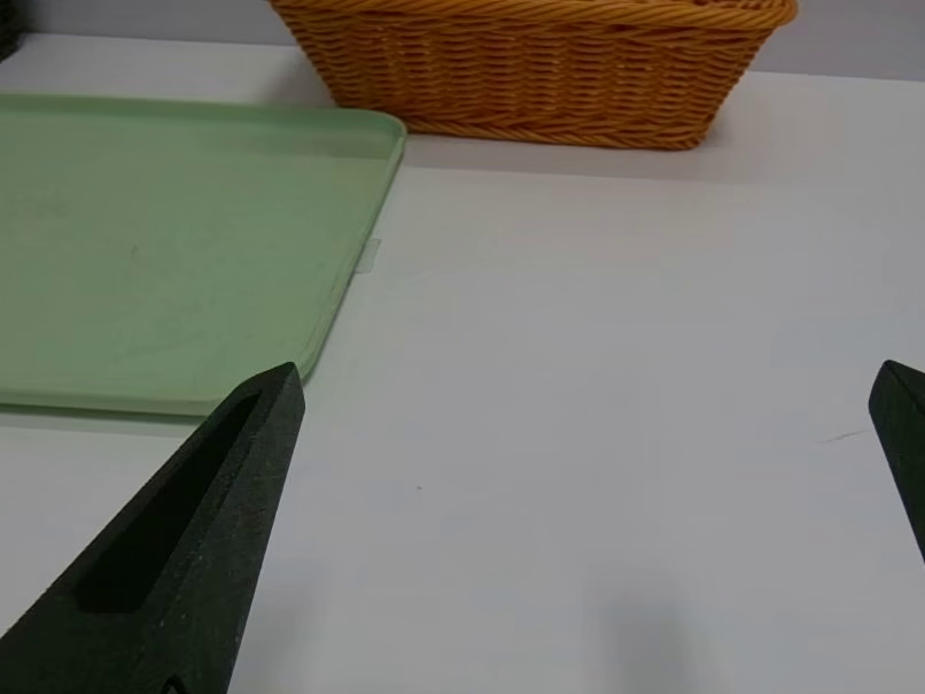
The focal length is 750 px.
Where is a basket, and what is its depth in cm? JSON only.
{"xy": [598, 72], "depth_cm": 40.7}
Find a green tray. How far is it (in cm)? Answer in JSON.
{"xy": [57, 251], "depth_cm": 34.1}
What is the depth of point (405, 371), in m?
0.289
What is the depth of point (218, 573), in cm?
8.6
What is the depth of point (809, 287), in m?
0.343
